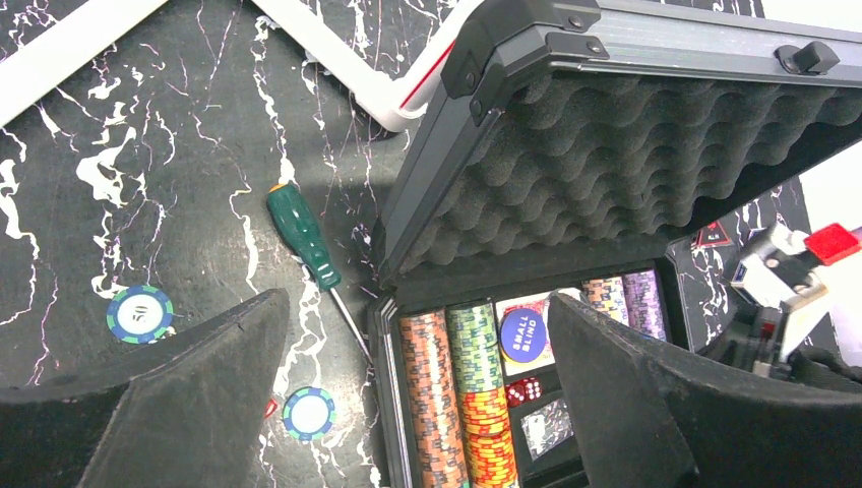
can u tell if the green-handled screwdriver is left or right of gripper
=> That's left.
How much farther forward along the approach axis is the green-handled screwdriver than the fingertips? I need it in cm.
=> 14.1 cm from the fingertips.
